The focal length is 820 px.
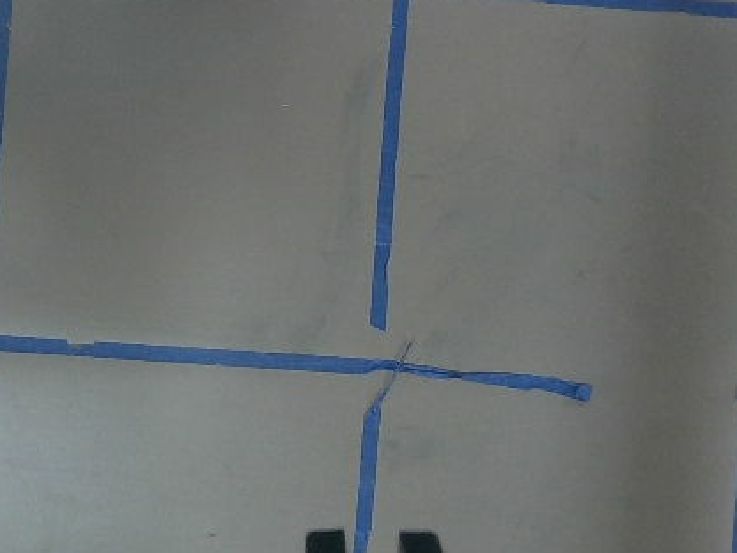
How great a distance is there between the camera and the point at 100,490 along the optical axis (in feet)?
1.619

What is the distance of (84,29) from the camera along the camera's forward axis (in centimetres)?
49.8

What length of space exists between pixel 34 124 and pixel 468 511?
359mm

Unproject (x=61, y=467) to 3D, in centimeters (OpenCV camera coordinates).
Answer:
(-18.8, 11.7, 49.1)

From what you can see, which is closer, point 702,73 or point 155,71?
point 155,71

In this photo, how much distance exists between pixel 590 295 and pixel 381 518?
191 millimetres

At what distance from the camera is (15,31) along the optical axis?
0.494 metres

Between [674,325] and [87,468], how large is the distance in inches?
14.80

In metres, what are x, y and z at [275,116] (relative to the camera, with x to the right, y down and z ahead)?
(-0.058, -0.099, 0.509)

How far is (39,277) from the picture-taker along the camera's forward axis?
49.2 centimetres

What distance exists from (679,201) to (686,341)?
88 mm

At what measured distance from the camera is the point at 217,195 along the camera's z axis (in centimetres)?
50.4

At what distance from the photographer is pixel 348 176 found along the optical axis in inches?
20.19

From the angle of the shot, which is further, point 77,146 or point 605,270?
point 605,270

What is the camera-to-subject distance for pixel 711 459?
532 mm

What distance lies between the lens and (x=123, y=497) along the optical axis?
1.623ft

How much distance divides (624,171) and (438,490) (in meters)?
0.231

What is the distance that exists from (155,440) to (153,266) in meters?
0.107

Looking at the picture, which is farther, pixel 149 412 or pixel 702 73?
pixel 702 73

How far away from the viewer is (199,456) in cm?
50.0

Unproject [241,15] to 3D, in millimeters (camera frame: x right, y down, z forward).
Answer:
(-79, -162, 508)
